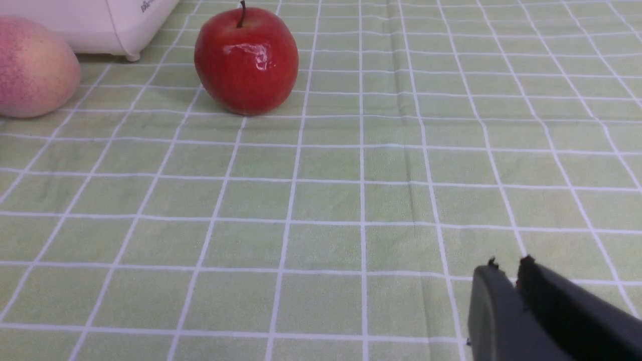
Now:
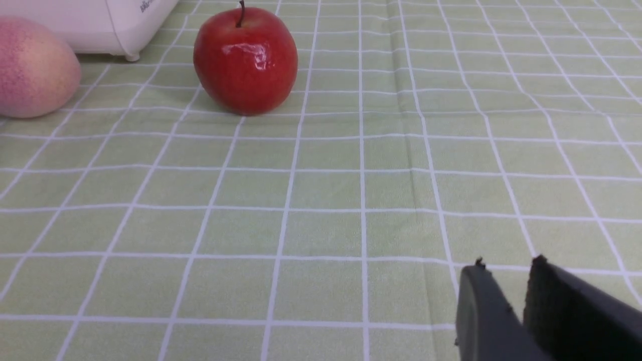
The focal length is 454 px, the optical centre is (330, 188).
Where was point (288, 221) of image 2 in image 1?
[290, 233]
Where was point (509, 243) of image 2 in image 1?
[504, 257]
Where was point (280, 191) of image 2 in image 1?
[282, 201]
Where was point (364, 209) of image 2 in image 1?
[364, 222]
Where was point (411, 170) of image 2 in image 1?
[409, 183]
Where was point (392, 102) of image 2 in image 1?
[392, 108]
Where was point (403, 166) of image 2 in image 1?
[401, 178]
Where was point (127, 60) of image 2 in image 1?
[128, 60]
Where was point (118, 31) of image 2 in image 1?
[119, 31]
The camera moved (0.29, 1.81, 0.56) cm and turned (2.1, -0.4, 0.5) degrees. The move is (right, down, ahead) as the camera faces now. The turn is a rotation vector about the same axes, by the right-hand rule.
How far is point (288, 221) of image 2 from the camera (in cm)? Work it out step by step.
Match in image 1: (290, 233)
Lens distortion: small
Without the rotation = (290, 233) rotated by (-2.1, 0.4, -0.5) degrees = (293, 250)
Disparity in y = 250 - 221 = 29 px
Pixels from centre = 250 - 188 = 62 px
Depth = (focal length * move down - pixels from centre * move ahead) / disparity = (454 * 1.81 - 62 * 0.56) / 29 = (821.74 - 34.72) / 29 = 787.02 / 29 = 27.1 cm
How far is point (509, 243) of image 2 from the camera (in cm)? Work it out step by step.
Match in image 1: (504, 257)
Lens distortion: small
Without the rotation = (504, 257) rotated by (-2.1, 0.4, -0.5) degrees = (509, 273)
Disparity in y = 273 - 243 = 30 px
Pixels from centre = 273 - 188 = 85 px
Depth = (focal length * move down - pixels from centre * move ahead) / disparity = (454 * 1.81 - 85 * 0.56) / 30 = (821.74 - 47.6) / 30 = 774.14 / 30 = 25.8 cm
